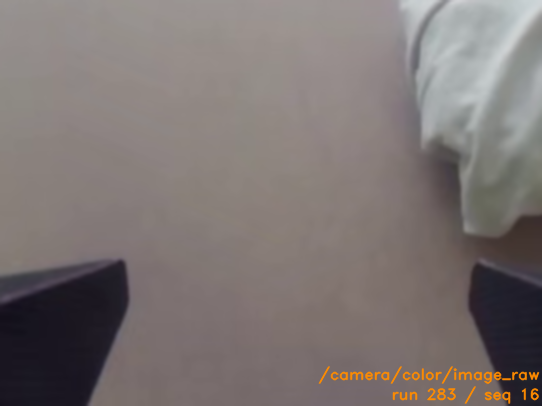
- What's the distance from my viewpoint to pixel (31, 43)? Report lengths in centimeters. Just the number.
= 40.2
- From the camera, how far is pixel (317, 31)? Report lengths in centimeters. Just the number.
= 35.2
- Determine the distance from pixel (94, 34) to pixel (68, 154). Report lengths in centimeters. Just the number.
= 8.9
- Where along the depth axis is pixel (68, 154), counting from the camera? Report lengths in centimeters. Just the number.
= 37.3
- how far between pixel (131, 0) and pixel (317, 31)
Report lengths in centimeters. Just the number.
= 14.0
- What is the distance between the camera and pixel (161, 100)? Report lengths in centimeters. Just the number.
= 36.5
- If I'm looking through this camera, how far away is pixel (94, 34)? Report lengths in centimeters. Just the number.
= 39.0
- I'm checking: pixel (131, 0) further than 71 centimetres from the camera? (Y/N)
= N
